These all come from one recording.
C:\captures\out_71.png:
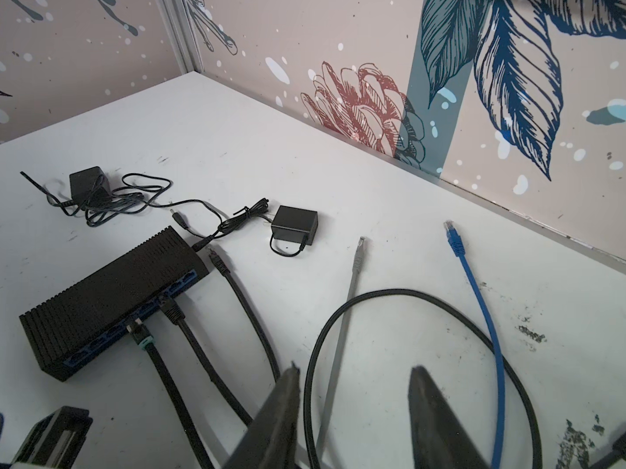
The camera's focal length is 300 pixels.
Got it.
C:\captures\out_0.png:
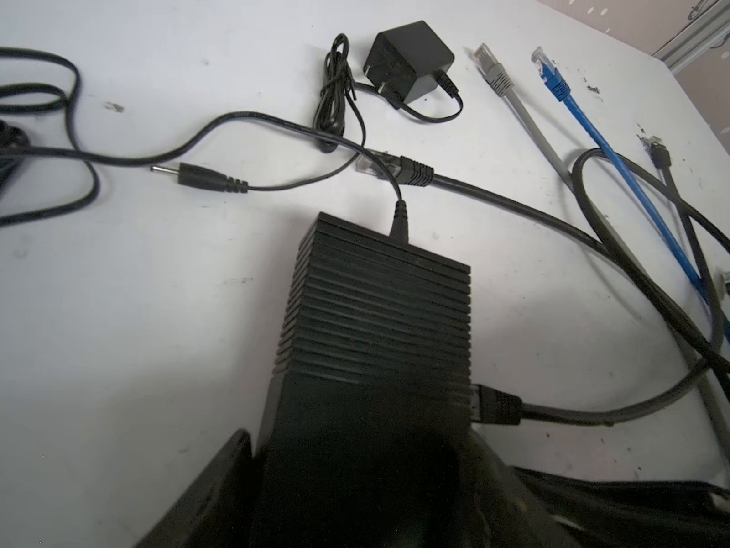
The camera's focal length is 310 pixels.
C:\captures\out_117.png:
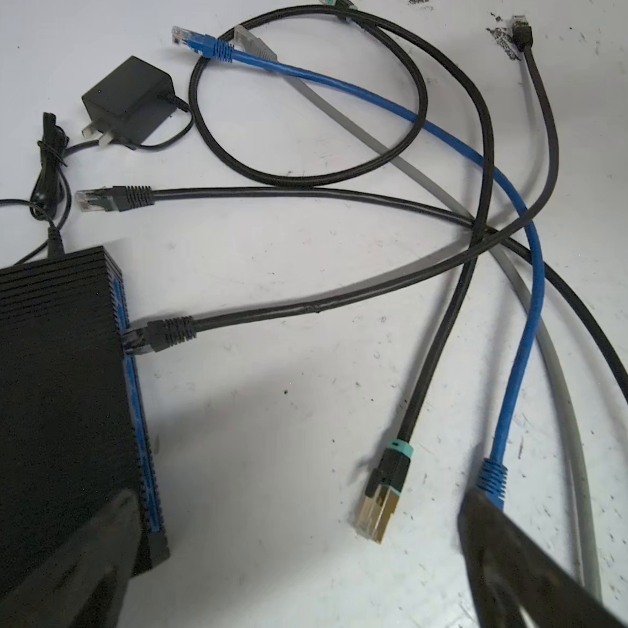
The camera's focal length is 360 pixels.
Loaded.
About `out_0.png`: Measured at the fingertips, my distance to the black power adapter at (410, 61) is 18.4 cm.
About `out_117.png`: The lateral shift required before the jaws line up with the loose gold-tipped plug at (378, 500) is 4.0 cm right.
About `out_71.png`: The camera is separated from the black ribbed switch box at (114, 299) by 28.2 cm.
